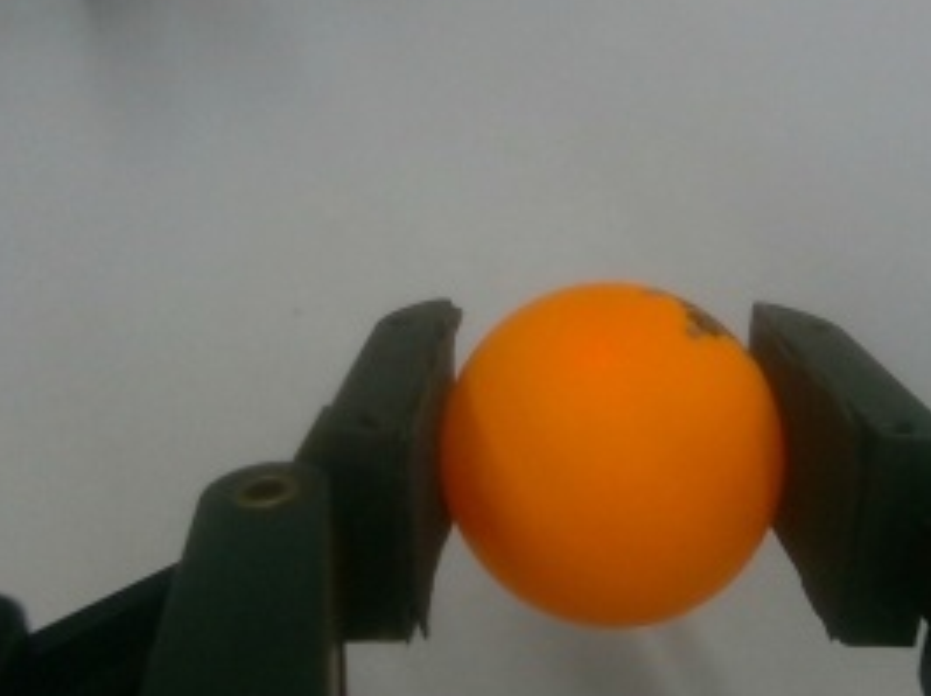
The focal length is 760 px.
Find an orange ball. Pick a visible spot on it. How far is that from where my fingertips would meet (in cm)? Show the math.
Where the fingertips would meet: pixel (590, 351), depth ≈ 11.2 cm
Orange ball: pixel (610, 442), depth ≈ 7.4 cm
Ahead = object depth − fingertip depth = 7.4 − 11.2 = -3.8 cm
Right of the fingertips ≈ -0.1 cm
Down from the fingertips ≈ 0.7 cm
Straight-line distance = √(ahead² + right² + down²) = √((-3.8)² + (-0.1)² + 0.7²) = 3.9 cm
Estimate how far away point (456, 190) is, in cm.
19.8
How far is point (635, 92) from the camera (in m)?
0.214
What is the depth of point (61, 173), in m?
0.206
